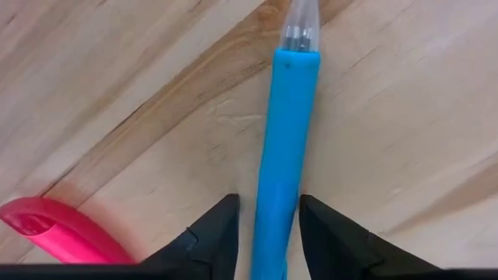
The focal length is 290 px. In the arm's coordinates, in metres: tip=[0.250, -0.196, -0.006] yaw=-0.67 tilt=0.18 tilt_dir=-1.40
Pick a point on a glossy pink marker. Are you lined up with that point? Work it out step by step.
Glossy pink marker: pixel (60, 233)
Spot straight below the gripper: (272, 210)
Error right in the picture ≈ -0.075 m
Error up in the picture ≈ 0.002 m
Picture right, in the arm's axes = (cos(yaw), sin(yaw)) = (cos(-0.67), sin(-0.67)) = (0.784, -0.621)
Picture up, in the arm's axes = (-sin(yaw), cos(yaw)) = (0.621, 0.784)
Move = error right * picture right + error up * picture up = -0.075 * (0.784, -0.621) + 0.002 * (0.621, 0.784) = (-0.058, 0.048) m
New position = tip + move = (0.250, -0.196) + (-0.058, 0.048) = (0.192, -0.148) m
Length of the move = sqrt((-0.058)^2 + 0.048^2) = 0.075 m
Lined up (within 0.02 m)? 0.075 >= 0.02, so no
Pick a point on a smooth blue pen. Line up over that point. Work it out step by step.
Smooth blue pen: pixel (284, 167)
Spot straight below the gripper: (272, 210)
Error right in the picture ≈ 0.000 m
Error up in the picture ≈ 0.026 m
Picture right, in the arm's axes = (cos(yaw), sin(yaw)) = (cos(-0.67), sin(-0.67)) = (0.784, -0.621)
Picture up, in the arm's axes = (-sin(yaw), cos(yaw)) = (0.621, 0.784)
Move = error right * picture right + error up * picture up = 0.000 * (0.784, -0.621) + 0.026 * (0.621, 0.784) = (0.016, 0.020) m
New position = tip + move = (0.250, -0.196) + (0.016, 0.020) = (0.266, -0.176) m
Length of the move = sqrt(0.016^2 + 0.020^2) = 0.026 m
Lined up already (within 0.02 m)? 0.026 >= 0.02, so no
